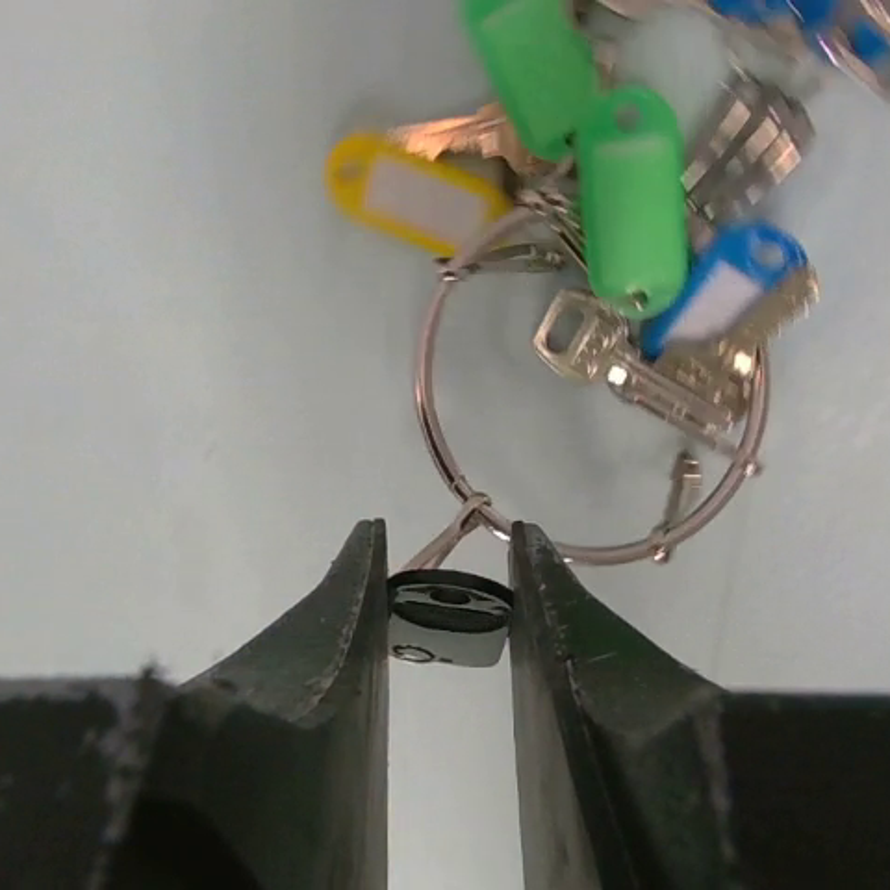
**Question:** Would the gripper, opening to 1 cm, be too small for the yellow tag?
1: Yes
2: No
**Answer:** 1

**Question:** With the yellow tag as the fixed target, is the green key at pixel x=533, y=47 moved down or up in the image?
1: up
2: down
**Answer:** 2

